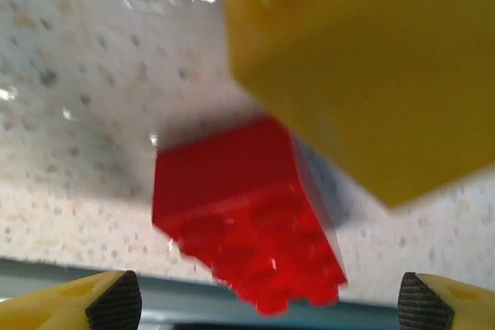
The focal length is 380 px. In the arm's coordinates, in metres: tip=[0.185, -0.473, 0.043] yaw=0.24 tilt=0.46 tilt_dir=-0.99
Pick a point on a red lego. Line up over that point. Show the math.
Red lego: pixel (244, 214)
Going straight down, the gripper lands at: (264, 266)
Gap right in the image ~ -0.003 m
Gap up in the image ~ 0.025 m
Image right, in the arm's axes = (cos(yaw), sin(yaw)) = (cos(0.24), sin(0.24)) = (0.971, 0.238)
Image up, in the arm's axes = (-sin(yaw), cos(yaw)) = (-0.238, 0.971)
Move = gap right * image right + gap up * image up = -0.003 * (0.971, 0.238) + 0.025 * (-0.238, 0.971) = (-0.009, 0.024) m
Target = tip + move = (0.185, -0.473) + (-0.009, 0.024) = (0.176, -0.449) m
Length of the move = sqrt((-0.009)**2 + 0.024**2) = 0.026 m
Lined up before the move (within 0.02 m)? 0.026 >= 0.02, so no
